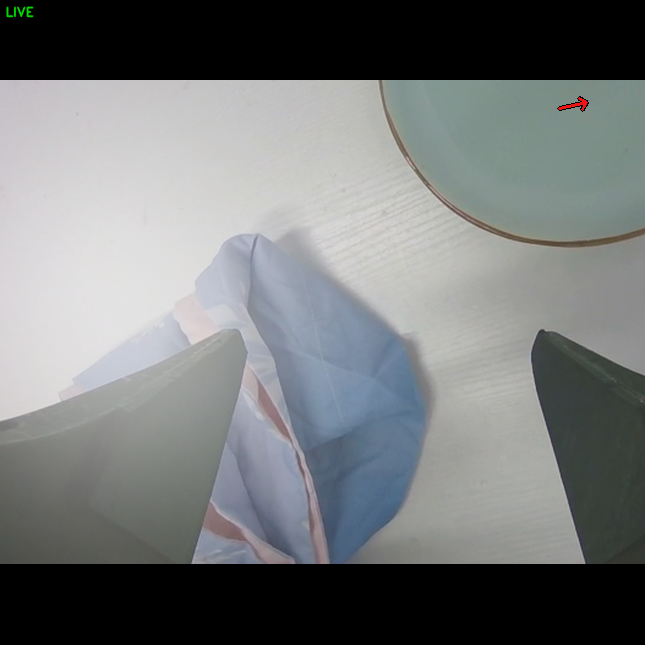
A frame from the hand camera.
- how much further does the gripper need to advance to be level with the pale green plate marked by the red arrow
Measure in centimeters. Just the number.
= 14.5
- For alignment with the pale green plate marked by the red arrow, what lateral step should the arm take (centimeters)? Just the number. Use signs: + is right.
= 10.3
